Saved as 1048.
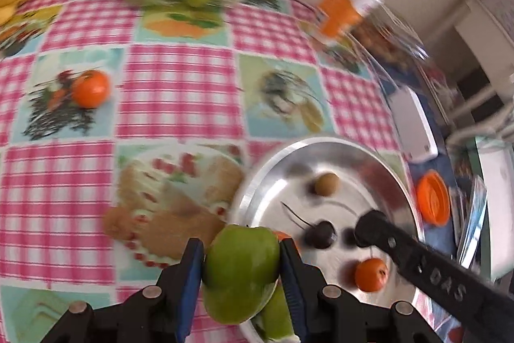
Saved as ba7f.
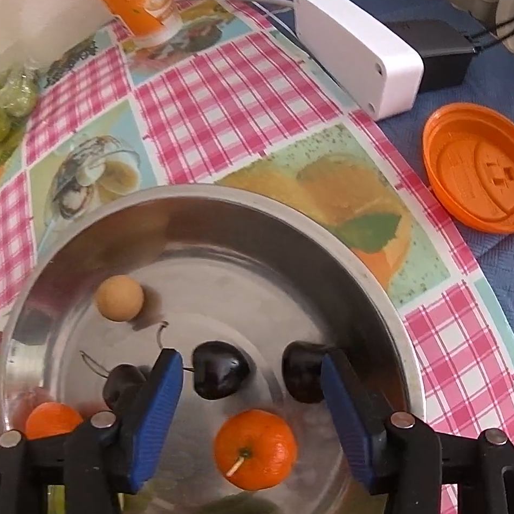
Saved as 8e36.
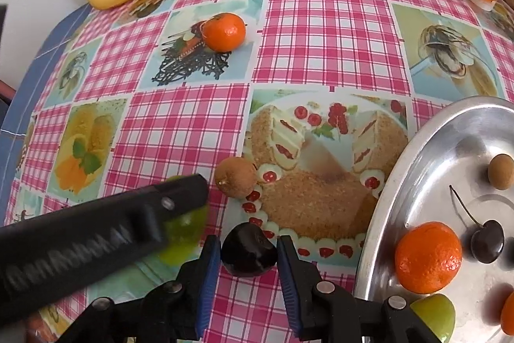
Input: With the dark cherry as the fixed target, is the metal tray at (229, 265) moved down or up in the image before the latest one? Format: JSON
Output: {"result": "down"}
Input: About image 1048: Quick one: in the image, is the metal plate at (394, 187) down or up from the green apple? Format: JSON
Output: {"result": "up"}
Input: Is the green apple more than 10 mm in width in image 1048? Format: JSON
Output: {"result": true}
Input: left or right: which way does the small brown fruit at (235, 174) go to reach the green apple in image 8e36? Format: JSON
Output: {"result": "right"}
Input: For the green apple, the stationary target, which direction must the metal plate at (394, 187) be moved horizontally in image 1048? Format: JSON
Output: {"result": "left"}
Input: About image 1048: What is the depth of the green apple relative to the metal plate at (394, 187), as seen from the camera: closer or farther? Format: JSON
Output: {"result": "closer"}
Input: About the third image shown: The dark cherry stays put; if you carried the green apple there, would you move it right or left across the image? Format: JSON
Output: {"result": "left"}
